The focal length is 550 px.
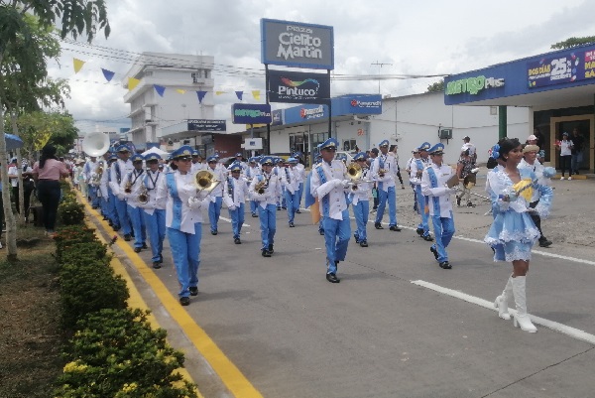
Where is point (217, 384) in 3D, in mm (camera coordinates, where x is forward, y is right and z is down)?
(4281, -623, 1447)

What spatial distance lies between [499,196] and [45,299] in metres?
5.28

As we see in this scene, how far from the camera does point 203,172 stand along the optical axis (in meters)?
6.89

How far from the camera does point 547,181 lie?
18.7 feet

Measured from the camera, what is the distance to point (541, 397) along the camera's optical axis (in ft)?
12.5

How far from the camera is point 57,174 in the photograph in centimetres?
1125

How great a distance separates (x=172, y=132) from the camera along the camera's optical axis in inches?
2559

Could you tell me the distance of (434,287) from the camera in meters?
7.01

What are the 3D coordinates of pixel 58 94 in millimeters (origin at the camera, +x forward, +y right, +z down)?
(15523, -6774, -2945)

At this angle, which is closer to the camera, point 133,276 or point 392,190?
point 133,276

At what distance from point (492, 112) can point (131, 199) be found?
27276 millimetres

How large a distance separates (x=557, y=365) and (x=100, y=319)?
361 centimetres

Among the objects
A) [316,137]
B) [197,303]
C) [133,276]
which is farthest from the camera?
[316,137]

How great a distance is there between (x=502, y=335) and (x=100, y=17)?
5.14 m

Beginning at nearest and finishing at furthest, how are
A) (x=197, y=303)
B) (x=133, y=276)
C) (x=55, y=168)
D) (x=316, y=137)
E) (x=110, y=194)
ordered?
(x=197, y=303) < (x=133, y=276) < (x=55, y=168) < (x=110, y=194) < (x=316, y=137)

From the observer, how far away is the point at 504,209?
5336mm

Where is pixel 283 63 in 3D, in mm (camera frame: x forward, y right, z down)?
(28125, -737, -6963)

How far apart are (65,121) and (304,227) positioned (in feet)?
78.8

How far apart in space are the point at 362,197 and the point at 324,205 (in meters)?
3.32

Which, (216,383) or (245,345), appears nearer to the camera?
(216,383)

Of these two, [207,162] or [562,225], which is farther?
[207,162]

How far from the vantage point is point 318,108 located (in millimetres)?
40062

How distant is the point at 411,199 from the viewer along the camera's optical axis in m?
18.8
